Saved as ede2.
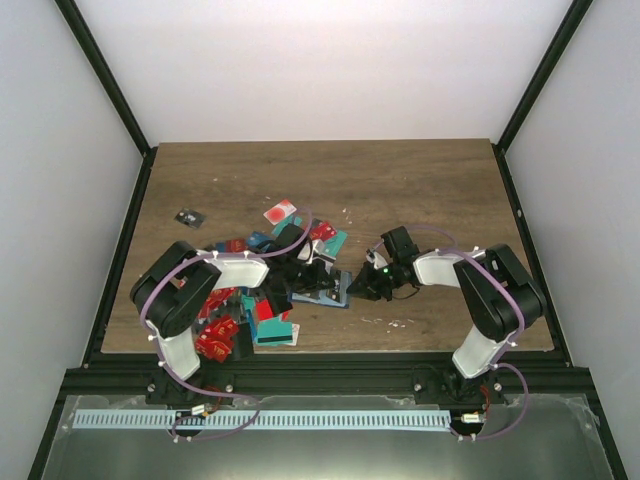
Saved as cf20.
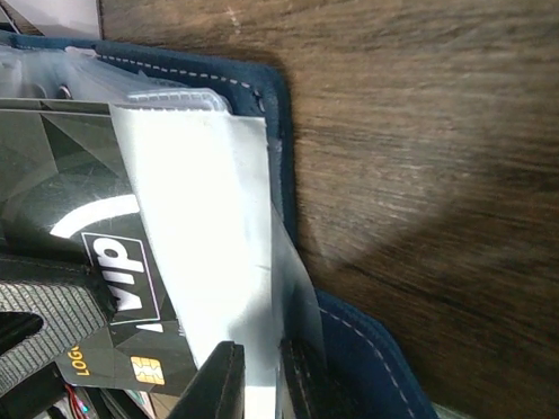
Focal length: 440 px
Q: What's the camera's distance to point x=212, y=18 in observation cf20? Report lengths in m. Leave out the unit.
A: 0.072
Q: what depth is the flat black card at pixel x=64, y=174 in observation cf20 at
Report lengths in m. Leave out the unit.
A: 0.089
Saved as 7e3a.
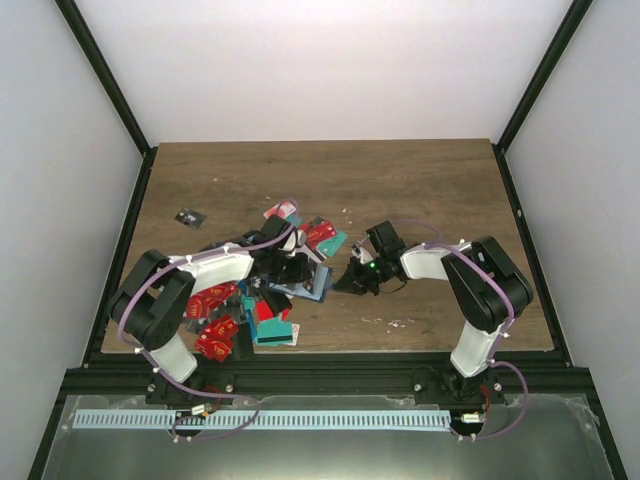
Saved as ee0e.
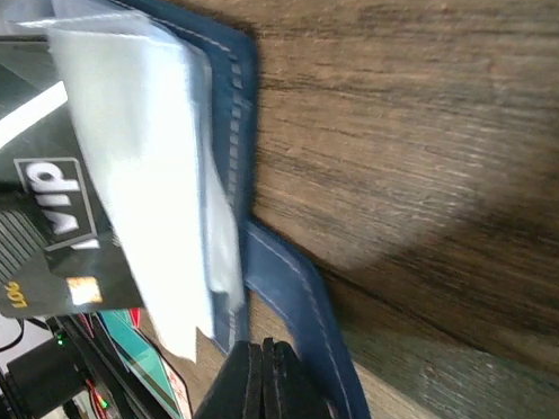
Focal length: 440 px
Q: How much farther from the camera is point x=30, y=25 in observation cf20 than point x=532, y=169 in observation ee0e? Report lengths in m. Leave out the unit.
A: 0.076
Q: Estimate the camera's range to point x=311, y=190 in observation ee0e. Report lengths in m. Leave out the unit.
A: 0.082
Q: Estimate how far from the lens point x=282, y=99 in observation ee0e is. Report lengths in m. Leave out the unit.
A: 0.078
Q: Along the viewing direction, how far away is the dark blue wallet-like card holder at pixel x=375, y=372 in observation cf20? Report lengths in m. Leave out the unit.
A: 0.073
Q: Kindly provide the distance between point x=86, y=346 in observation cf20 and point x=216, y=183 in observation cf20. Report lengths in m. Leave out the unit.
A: 0.071
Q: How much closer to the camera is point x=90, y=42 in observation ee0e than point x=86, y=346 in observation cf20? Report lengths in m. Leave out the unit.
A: 0.030
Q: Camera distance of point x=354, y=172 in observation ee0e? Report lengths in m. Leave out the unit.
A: 0.073
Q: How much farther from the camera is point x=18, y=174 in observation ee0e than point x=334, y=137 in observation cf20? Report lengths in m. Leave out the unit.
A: 0.043
